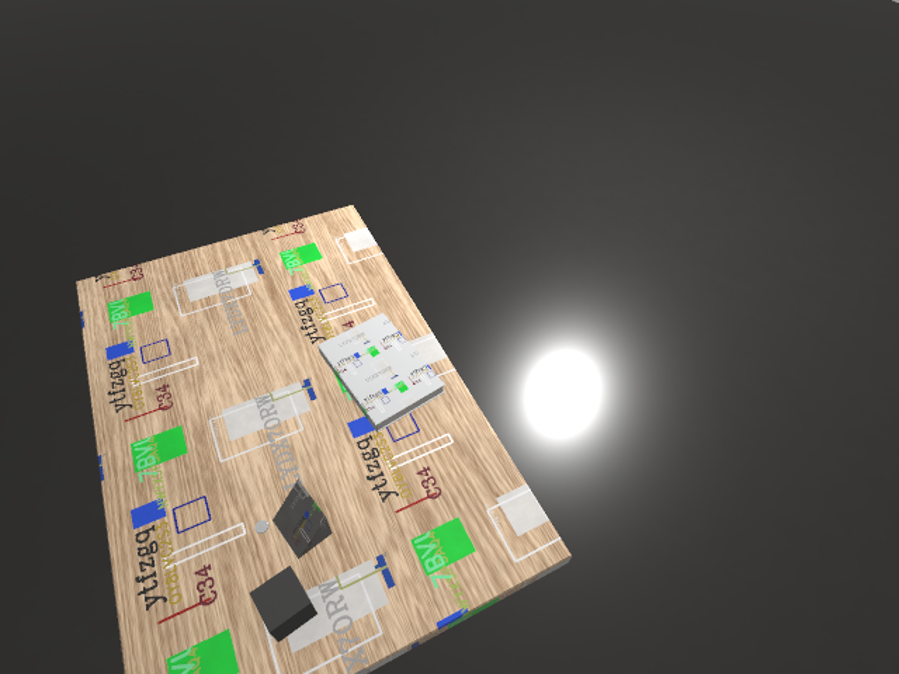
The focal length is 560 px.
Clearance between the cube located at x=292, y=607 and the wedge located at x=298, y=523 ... 24 millimeters
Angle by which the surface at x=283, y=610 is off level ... 1 deg
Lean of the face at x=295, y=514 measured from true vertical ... 42 deg
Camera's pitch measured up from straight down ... 39 deg
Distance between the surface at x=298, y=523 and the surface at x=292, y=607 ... 114 millimeters
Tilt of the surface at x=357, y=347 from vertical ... 90 deg
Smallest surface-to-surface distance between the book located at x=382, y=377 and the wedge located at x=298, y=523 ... 140 millimeters
